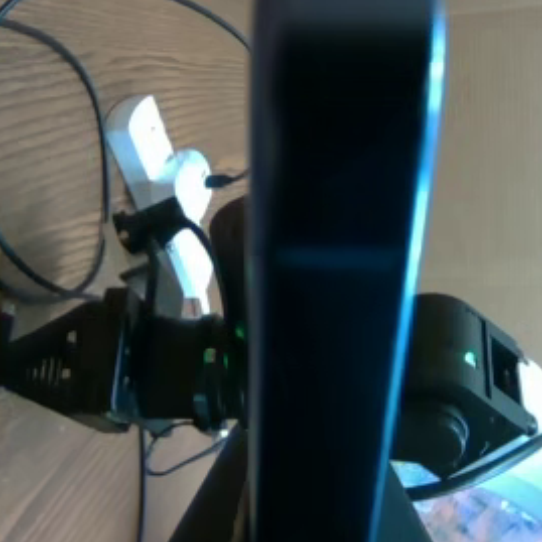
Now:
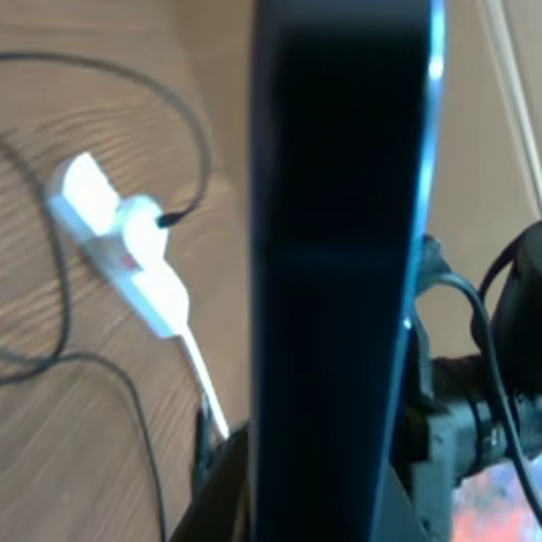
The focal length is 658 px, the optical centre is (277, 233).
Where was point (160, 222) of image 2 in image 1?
[207, 182]
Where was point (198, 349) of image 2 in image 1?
hidden
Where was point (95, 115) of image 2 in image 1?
[167, 63]
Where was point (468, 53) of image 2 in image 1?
[538, 90]
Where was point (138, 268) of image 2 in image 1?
[176, 222]
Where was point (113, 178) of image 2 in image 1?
[171, 127]
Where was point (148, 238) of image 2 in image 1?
[193, 194]
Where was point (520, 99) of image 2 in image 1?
out of view
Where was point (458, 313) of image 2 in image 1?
hidden
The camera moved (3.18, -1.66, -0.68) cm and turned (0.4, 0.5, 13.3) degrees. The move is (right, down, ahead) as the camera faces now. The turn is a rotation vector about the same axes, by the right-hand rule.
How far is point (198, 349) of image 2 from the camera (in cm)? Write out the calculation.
In image 1: hidden, so can't triangulate
Estimated depth ≈ 74.5 cm
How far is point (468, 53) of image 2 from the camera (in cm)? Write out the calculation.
In image 1: (538, 90)
Lens distortion: small
With the camera's turn undone = (538, 90) rotated by (-0.4, -0.5, -13.3) degrees = (492, 40)
Shift in x = 492 - 468 = 24 px
Pixels from centre = 492 - 277 = 215 px
Depth = (focal length × move right - pixels from centre × move ahead) / shift = (658 × 3.18 - 215 × (-0.68)) / 24 = (2092.44 - (-146.2)) / 24 = 2238.64 / 24 = 93.3 cm
